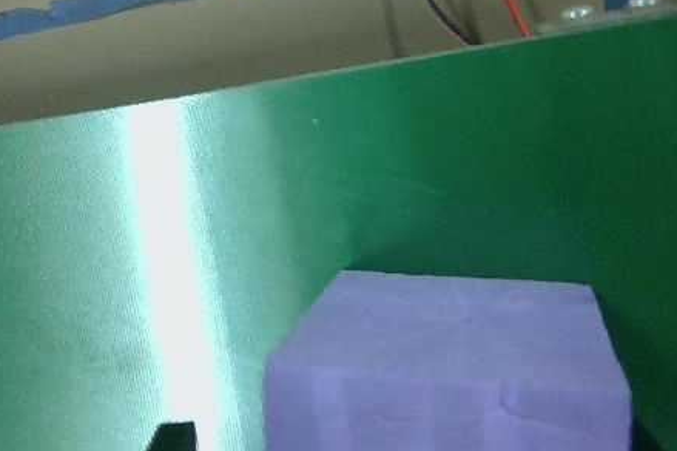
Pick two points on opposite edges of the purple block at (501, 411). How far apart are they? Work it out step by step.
Actual size ≈ 6.3 cm
Edge pixels: (264, 411), (631, 411)
Size in pixels = 631 - 264 = 367 px
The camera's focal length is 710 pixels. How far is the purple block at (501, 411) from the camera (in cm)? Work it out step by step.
Distance from the camera = focal length * actual size / size in pixels = 710 * 6.3 / 367 = 12.2 cm
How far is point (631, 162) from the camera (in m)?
0.155
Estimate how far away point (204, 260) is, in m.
0.184
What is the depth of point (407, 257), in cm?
17.1
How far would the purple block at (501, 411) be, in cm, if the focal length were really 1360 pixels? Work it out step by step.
Distance from the camera = focal length * actual size / size in pixels = 1360 * 6.3 / 367 = 23.3 cm
